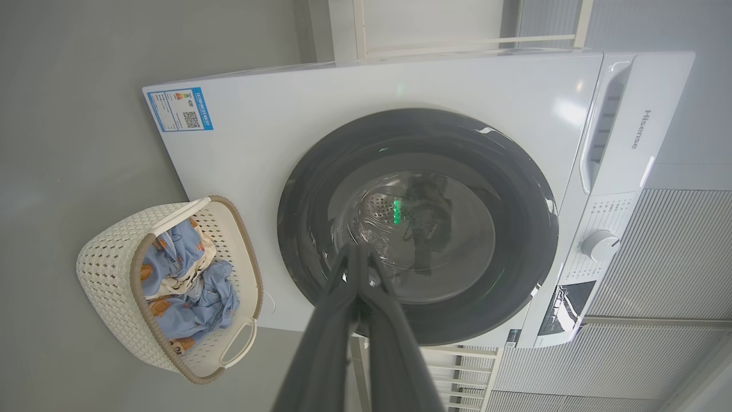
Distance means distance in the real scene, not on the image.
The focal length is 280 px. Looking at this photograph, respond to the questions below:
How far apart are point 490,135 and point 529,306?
0.375 meters

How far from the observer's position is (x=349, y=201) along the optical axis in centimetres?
49.9

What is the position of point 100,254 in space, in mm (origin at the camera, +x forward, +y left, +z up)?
(367, 353, -76)

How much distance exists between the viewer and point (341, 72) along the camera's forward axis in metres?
0.400

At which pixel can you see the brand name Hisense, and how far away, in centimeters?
[640,130], 36.7 centimeters

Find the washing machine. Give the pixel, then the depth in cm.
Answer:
[258, 143], 47.3 cm

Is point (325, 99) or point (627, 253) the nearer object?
point (325, 99)

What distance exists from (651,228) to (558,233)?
1432 millimetres

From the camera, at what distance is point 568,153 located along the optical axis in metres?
0.399

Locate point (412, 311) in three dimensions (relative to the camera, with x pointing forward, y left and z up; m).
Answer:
(0.564, -0.099, -0.228)

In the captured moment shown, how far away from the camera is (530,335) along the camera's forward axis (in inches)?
22.85

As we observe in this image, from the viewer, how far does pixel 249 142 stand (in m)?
0.475

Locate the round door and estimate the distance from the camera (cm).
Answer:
(508, 171), 39.6 cm

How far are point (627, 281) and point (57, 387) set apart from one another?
218.8cm

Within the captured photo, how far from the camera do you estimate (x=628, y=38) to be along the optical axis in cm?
99.9

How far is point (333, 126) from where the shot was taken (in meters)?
0.437

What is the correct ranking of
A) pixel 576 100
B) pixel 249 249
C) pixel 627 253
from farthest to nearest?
pixel 627 253 → pixel 249 249 → pixel 576 100

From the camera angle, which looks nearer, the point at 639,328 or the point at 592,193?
the point at 592,193

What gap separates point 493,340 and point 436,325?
16.0 cm

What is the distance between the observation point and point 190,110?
465mm
